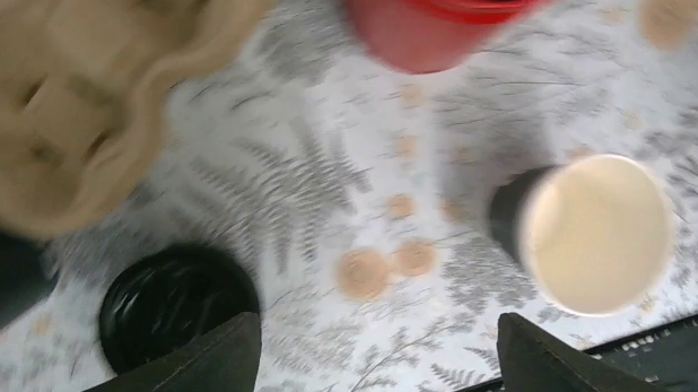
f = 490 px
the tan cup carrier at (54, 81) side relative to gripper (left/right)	left
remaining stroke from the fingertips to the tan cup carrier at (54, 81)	17.0cm
